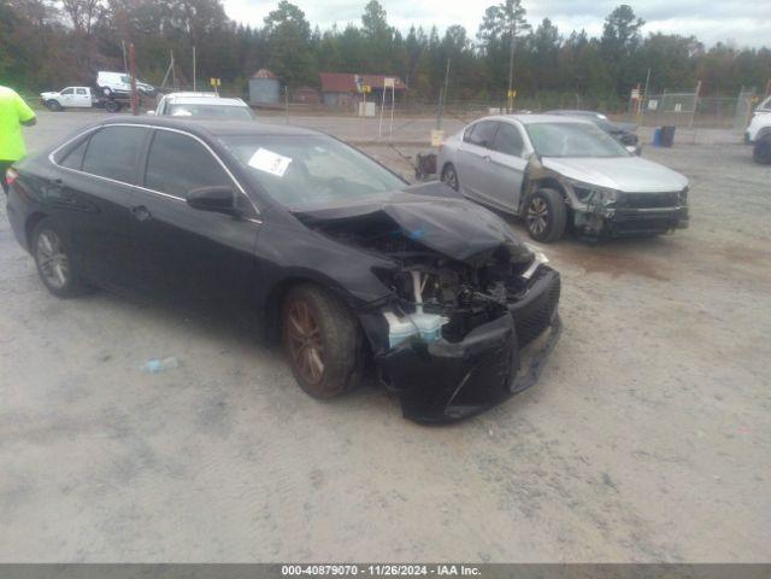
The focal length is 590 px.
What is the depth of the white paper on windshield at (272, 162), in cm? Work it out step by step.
Opposite edges: (251, 156), (287, 169)
Actual size ~ 26.8 cm
Size in pixels = sqrt((287 - 251)**2 + (169 - 156)**2) = 38 px
Depth = focal length * actual size / size in pixels = 590 * 26.8 / 38 = 416.1 cm
